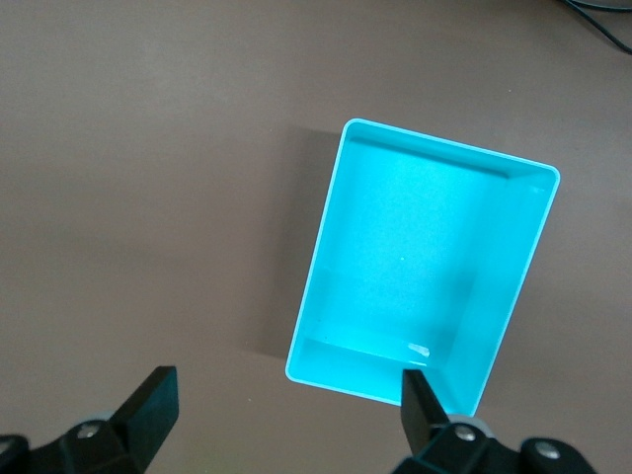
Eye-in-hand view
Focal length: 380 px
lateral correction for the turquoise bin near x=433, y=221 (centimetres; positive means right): 17.2
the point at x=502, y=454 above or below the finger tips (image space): below
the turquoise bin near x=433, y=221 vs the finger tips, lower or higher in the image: higher
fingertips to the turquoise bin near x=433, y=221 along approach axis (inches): 14.5
